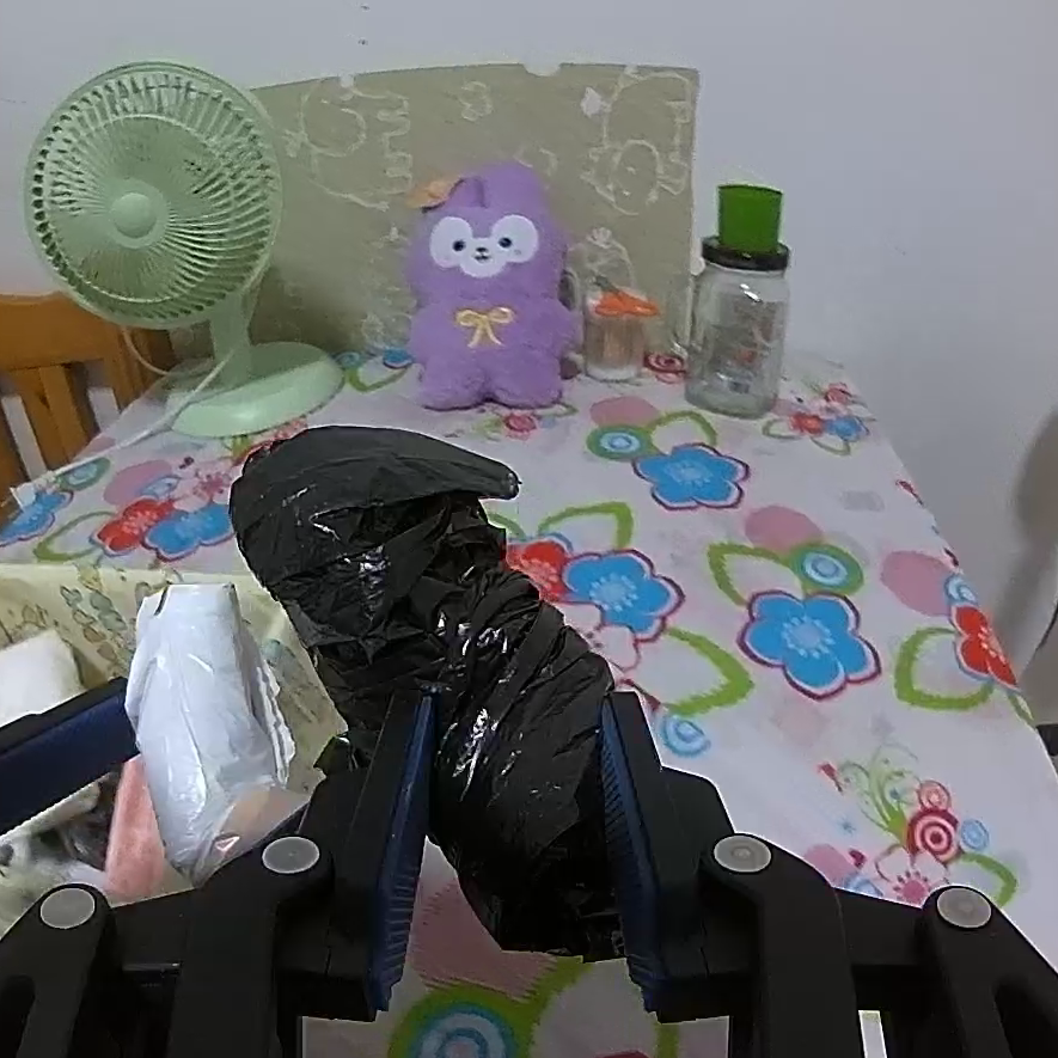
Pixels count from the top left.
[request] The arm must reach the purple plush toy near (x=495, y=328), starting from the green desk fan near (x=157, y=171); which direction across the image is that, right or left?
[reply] Right.
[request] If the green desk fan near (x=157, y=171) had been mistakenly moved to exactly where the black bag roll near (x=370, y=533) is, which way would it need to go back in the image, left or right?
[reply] Left.
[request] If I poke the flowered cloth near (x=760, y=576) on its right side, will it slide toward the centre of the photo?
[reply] Yes.
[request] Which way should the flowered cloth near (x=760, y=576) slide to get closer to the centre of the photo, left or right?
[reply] Left.
